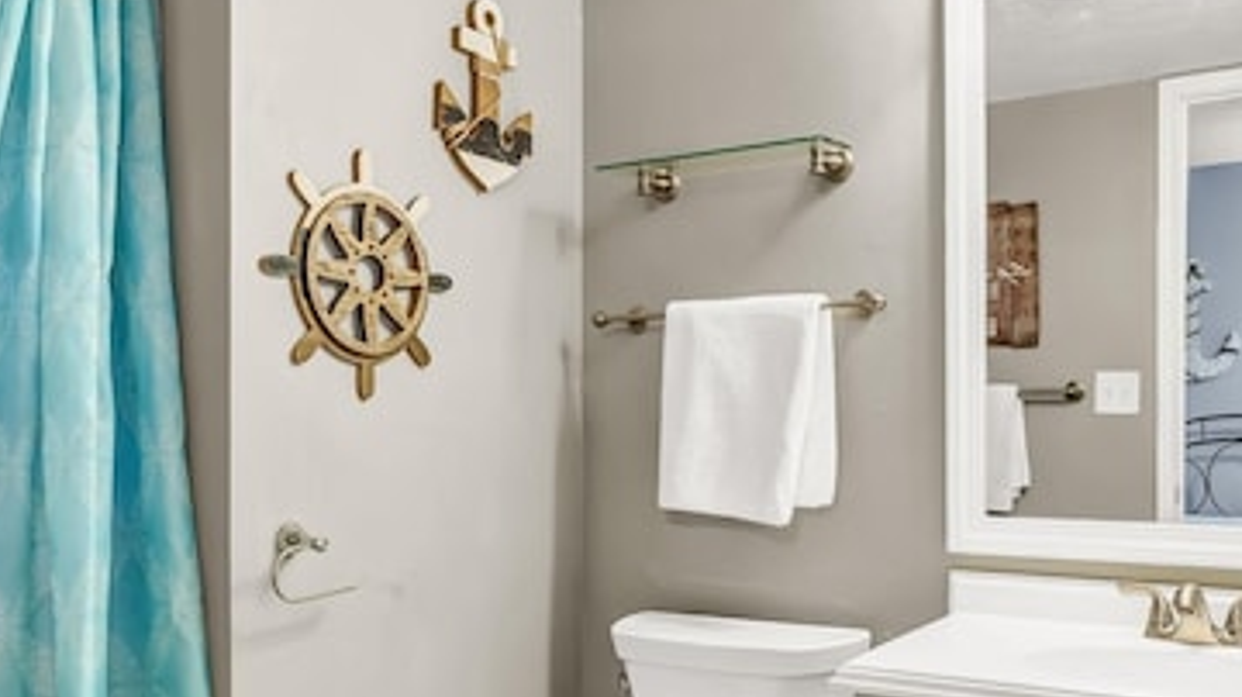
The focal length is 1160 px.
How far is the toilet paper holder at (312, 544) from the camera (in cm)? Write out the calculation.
Edge pixels: (268, 585), (357, 585)
Real size ~ 13.6 cm
Apparent size = 357 - 268 = 89 px
Depth = focal length * real size / apparent size = 1160 * 13.6 / 89 = 177.3 cm
